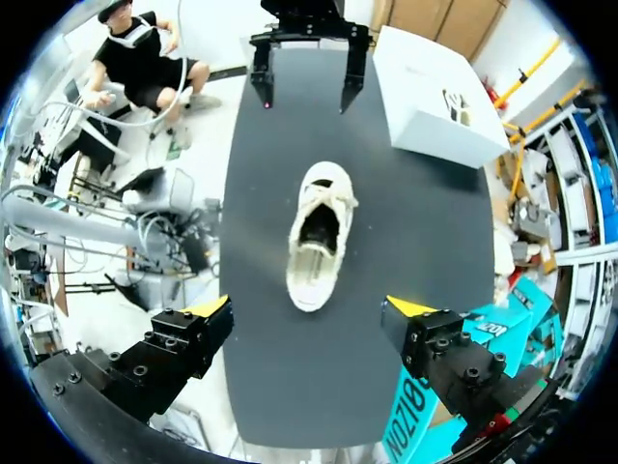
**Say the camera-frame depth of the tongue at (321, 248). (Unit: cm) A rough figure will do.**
Around 30 cm.

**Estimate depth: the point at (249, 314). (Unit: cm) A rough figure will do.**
The camera is 36 cm from the point at (249, 314).

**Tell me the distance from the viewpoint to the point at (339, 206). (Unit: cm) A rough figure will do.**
Its depth is about 31 cm.

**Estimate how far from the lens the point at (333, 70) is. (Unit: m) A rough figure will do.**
Maybe 0.45 m.

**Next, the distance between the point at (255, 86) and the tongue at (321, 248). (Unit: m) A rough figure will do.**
About 0.24 m.

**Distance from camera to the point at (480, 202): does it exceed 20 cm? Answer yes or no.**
yes

